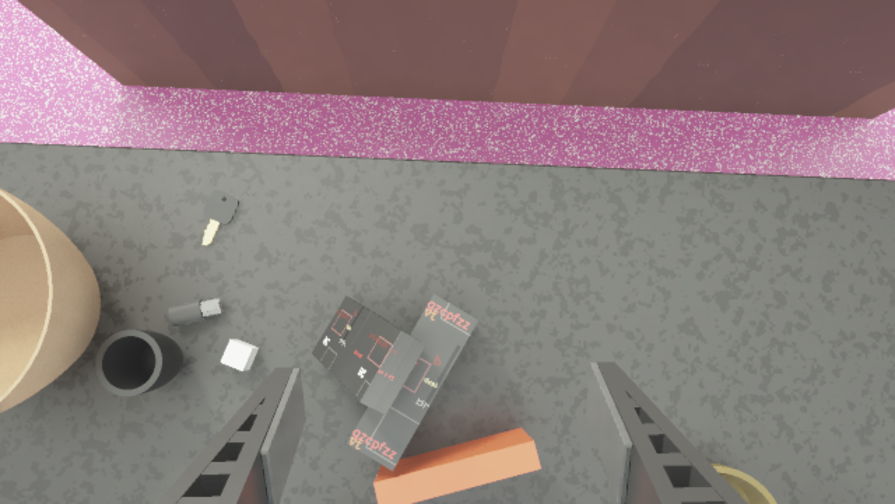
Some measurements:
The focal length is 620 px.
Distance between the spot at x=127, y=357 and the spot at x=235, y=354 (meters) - 0.082 m
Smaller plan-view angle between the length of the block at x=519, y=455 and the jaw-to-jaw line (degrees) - 13 deg
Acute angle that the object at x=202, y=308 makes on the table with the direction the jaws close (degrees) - 12 deg
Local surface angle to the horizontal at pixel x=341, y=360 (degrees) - 57 deg
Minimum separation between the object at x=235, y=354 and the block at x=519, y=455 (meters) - 0.132 m
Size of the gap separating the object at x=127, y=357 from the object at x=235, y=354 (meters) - 0.031 m
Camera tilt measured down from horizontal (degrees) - 82 deg
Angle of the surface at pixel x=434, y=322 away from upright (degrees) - 90 deg
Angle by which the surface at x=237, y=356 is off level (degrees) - 0 deg
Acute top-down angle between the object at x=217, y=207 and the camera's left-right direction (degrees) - 68 deg
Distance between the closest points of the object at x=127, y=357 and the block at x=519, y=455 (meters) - 0.173 m
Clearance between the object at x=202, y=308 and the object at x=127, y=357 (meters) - 0.009 m
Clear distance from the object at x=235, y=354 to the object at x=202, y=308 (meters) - 0.025 m
